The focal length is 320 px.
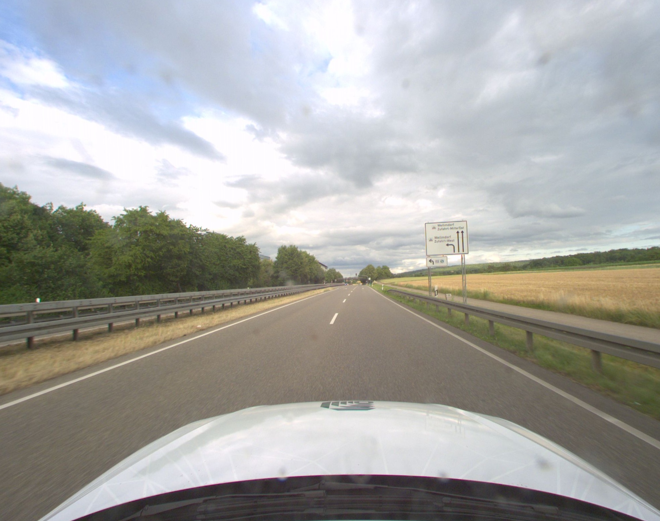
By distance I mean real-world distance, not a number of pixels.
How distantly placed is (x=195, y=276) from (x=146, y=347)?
3581 cm

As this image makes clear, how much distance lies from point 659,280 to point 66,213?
65940mm

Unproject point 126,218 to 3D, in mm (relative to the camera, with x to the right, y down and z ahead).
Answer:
(-19019, -3793, 31388)

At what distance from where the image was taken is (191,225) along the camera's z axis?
4198 centimetres

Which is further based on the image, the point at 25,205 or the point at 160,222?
the point at 25,205

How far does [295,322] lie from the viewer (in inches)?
475

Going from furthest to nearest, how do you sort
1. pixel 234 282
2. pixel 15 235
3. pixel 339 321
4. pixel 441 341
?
1. pixel 234 282
2. pixel 15 235
3. pixel 339 321
4. pixel 441 341

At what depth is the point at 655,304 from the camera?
48.4 ft

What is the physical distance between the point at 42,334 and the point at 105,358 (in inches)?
118

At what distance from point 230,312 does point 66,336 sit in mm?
7267

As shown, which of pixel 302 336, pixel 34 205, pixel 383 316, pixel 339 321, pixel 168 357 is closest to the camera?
pixel 168 357

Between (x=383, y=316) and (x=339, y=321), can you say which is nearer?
(x=339, y=321)

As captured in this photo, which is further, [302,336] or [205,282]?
[205,282]

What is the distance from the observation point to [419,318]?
1235 cm

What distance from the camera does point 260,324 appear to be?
457 inches

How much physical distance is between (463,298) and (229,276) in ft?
115

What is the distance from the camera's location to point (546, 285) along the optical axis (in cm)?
3409

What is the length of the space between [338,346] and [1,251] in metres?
37.1

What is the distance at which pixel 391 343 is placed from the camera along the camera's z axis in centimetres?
755

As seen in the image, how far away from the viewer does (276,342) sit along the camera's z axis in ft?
26.7

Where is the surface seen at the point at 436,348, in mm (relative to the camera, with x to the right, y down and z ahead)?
(2325, 1889, 6804)

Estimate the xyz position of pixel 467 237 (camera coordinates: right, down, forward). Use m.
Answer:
(8.14, -1.32, 18.87)

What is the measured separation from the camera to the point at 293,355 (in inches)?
260
